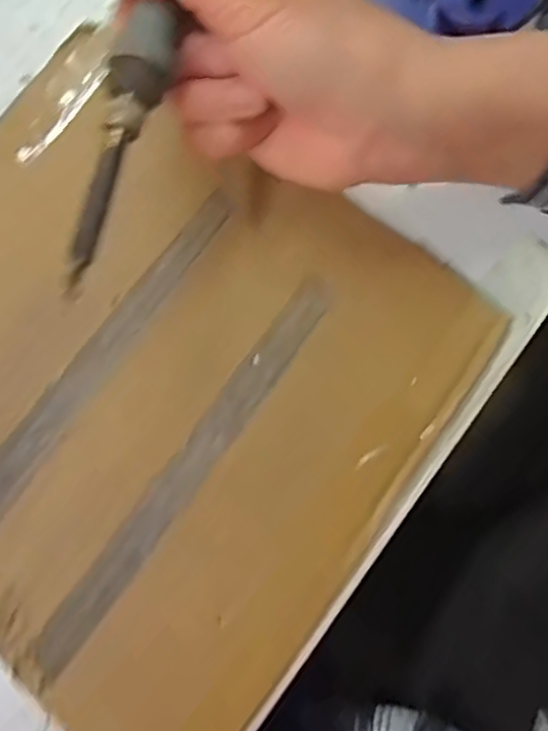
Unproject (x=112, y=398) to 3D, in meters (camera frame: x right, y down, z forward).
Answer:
(-0.064, 0.010, 0.270)

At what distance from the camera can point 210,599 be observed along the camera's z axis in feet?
0.904

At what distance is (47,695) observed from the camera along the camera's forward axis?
276 millimetres

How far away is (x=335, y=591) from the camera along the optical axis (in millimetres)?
280

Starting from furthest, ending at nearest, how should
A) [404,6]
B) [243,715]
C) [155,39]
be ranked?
[243,715], [404,6], [155,39]

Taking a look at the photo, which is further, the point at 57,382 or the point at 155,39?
the point at 57,382

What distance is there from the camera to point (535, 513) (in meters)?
0.422

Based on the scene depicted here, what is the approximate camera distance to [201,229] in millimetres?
270

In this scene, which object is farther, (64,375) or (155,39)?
(64,375)

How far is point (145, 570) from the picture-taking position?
0.902 ft

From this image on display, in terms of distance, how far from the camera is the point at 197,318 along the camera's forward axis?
0.890 feet

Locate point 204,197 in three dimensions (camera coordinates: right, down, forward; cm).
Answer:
(-3.0, -7.2, 26.8)

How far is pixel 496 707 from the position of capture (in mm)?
359

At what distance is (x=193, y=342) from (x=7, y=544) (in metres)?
0.101

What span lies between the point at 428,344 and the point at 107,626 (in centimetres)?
16.2

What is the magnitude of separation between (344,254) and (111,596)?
0.157 metres

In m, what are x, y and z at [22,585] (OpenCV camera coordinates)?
(-0.094, 0.077, 0.273)

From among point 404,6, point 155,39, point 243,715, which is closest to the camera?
point 155,39

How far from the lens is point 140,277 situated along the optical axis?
0.893ft

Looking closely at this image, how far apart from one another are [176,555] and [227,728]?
6.3 centimetres

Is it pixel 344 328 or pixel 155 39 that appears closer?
pixel 155 39

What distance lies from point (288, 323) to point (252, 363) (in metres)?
0.022

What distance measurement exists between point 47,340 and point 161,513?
81mm
